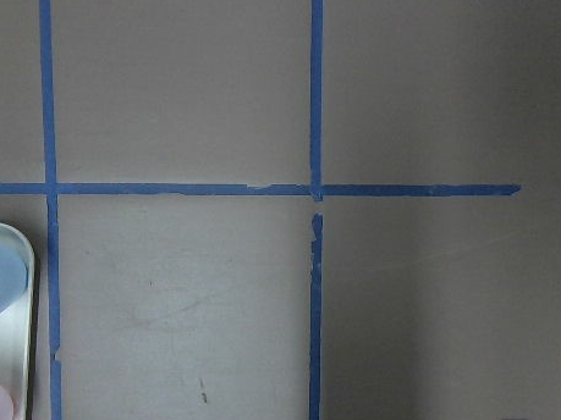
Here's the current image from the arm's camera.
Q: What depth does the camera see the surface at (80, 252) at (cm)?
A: 51.6 cm
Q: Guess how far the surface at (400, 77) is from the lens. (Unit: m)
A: 0.511 m
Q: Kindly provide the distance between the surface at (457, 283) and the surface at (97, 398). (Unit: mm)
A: 352 mm
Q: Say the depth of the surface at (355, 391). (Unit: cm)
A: 52.5 cm
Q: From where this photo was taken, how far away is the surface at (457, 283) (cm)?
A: 52.1 cm
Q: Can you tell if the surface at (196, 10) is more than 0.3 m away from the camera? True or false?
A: True
